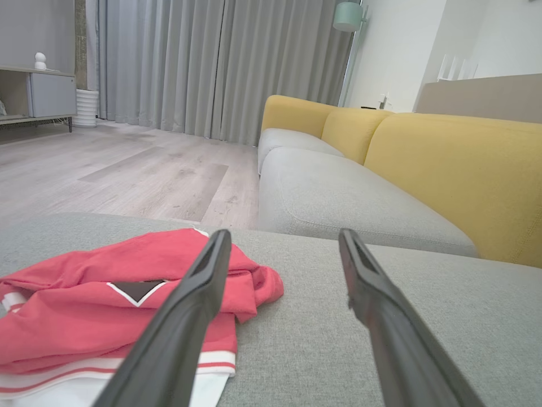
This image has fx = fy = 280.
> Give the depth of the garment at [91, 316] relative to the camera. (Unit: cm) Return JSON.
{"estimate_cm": 19.7}
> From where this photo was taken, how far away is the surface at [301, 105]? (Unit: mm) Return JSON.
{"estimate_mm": 2765}
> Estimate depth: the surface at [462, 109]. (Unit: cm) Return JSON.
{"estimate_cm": 136.0}
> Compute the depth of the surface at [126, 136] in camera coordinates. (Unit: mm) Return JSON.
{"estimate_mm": 2784}
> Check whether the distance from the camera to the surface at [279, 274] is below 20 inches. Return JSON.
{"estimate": true}
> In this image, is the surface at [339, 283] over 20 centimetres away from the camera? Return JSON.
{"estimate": true}
